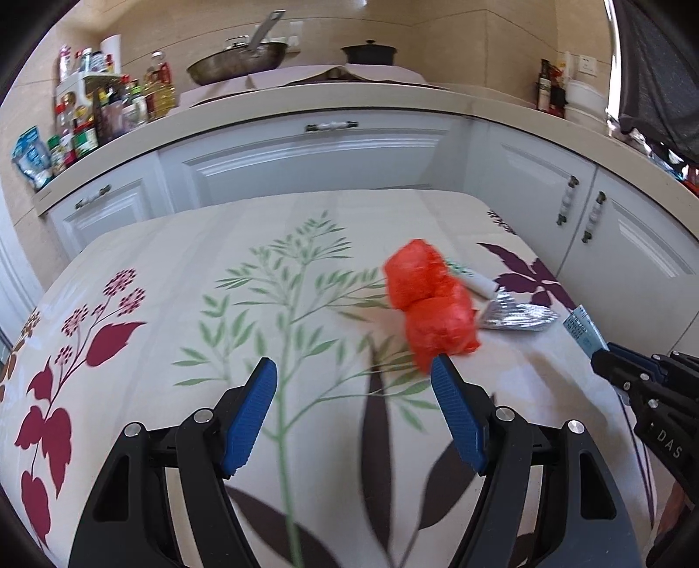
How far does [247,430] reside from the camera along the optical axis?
0.078 m

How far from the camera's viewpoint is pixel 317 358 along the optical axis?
0.172 meters

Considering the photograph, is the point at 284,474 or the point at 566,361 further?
the point at 566,361

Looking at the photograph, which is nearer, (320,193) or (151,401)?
(151,401)

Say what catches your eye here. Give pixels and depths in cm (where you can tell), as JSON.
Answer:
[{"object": "pan", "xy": [238, 65]}, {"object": "crumpled orange plastic bag", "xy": [430, 301], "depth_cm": 15.1}, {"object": "silver foil wrapper", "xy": [517, 314], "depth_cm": 17.5}]

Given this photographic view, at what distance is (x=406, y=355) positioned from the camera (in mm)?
173

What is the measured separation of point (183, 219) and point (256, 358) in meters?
0.320

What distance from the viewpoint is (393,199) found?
36.2 centimetres

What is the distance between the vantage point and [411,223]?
307 millimetres

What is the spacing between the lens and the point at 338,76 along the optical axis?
0.486 m

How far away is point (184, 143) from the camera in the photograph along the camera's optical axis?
1.376 ft

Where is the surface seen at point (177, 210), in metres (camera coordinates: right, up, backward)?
(-0.416, 0.196, -0.512)

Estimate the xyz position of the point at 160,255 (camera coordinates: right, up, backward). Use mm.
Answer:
(-247, 48, -277)

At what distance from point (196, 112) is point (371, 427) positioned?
59.8cm

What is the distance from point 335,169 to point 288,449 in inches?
23.67

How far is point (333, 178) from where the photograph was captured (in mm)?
604

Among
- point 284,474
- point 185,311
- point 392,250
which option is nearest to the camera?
point 284,474

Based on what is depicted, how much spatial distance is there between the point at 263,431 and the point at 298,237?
209 millimetres
